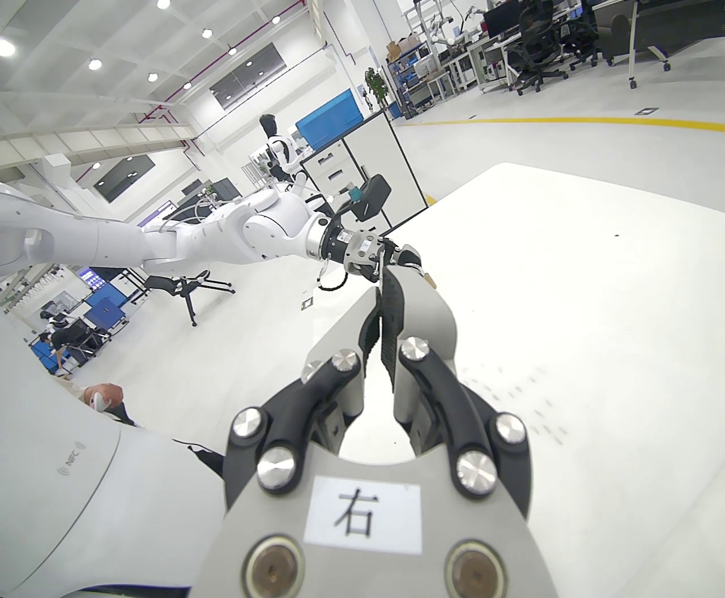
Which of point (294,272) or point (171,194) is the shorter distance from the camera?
Point (294,272).

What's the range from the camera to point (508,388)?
Approx. 0.28 metres.

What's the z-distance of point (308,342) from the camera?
Approx. 2.01 metres.

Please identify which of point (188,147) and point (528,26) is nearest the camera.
Point (528,26).

